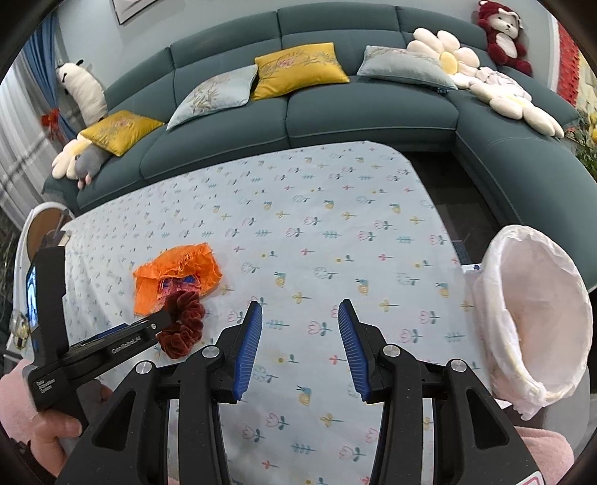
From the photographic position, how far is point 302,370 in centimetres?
20.9

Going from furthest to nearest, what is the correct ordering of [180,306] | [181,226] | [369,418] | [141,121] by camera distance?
[141,121], [181,226], [180,306], [369,418]

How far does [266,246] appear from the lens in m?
0.31

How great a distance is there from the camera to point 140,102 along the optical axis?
3.379 feet

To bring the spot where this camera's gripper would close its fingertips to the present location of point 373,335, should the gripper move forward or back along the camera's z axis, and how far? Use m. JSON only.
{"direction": "back", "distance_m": 0.040}

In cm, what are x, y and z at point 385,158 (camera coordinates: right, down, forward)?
(15.8, -17.1, 38.5)

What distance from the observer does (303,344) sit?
0.738 feet

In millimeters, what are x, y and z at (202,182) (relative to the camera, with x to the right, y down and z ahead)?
(-206, -145, 447)

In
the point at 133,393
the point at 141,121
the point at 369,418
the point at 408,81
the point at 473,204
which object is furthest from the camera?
the point at 141,121

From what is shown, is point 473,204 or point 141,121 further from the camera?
point 141,121

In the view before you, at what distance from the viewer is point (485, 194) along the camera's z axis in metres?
0.62

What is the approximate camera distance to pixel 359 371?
7.5 cm

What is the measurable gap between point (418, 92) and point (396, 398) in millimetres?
1030

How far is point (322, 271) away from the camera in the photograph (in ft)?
0.90

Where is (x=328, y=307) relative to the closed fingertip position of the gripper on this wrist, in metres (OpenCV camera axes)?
(0.030, 0.024, 0.116)

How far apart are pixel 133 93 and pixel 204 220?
1.60m

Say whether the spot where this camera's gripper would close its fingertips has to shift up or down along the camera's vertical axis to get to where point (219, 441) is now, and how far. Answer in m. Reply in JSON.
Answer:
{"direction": "down", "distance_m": 0.017}

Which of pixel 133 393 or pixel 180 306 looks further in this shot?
pixel 180 306

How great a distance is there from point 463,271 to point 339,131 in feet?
2.23

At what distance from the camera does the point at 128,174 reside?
84.5 centimetres

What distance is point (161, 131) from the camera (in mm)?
989

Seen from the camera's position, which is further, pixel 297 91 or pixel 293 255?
pixel 297 91

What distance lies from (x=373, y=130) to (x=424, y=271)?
2.240 feet

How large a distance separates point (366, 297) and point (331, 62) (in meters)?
1.05

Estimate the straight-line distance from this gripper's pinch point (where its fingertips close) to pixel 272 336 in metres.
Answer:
0.12

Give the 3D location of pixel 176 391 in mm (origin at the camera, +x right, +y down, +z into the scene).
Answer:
(-44, 50, 63)

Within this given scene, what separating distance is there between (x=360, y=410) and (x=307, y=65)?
1.12 meters
